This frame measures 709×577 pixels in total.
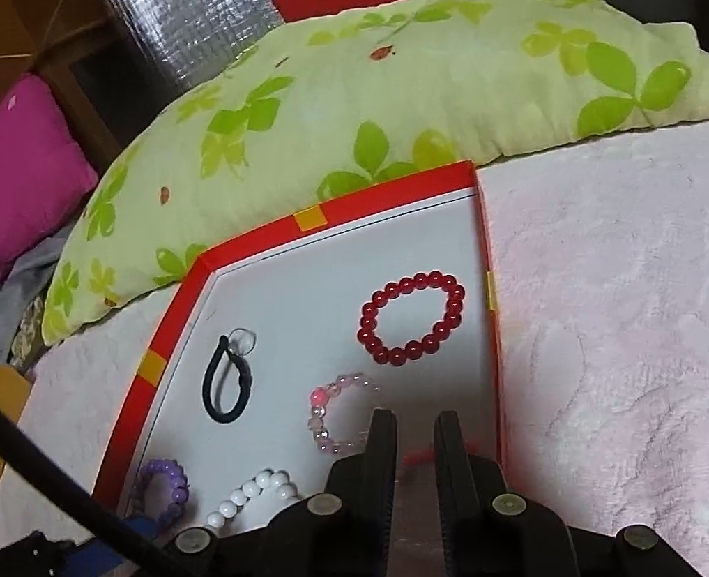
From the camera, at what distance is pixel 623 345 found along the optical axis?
0.582 feet

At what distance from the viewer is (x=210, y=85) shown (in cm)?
50.1

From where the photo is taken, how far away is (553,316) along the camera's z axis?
0.681ft

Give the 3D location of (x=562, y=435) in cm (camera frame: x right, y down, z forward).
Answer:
(9.0, 6.4, 16.3)

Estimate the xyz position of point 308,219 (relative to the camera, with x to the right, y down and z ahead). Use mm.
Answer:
(-38, -56, 348)

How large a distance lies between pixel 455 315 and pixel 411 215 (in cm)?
11.0

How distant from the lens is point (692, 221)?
0.663 feet

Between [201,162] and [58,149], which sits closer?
[201,162]

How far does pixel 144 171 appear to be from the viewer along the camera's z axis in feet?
1.430

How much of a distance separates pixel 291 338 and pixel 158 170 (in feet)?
0.899

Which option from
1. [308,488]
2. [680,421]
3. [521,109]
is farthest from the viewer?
[521,109]

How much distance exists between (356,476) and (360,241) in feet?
0.785

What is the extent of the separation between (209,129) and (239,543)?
1.349 feet

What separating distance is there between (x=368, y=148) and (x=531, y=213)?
0.455 ft

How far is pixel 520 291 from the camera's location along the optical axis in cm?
22.9

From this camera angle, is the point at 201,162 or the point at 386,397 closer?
the point at 386,397

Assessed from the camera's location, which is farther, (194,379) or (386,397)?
(194,379)

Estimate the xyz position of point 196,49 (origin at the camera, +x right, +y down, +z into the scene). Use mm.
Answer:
(-388, -560, 849)

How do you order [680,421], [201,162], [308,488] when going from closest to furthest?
[680,421], [308,488], [201,162]

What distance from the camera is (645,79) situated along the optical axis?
24.3cm

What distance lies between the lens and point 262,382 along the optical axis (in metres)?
0.266

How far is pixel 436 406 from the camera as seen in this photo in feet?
0.651

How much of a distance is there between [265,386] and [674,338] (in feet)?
0.774
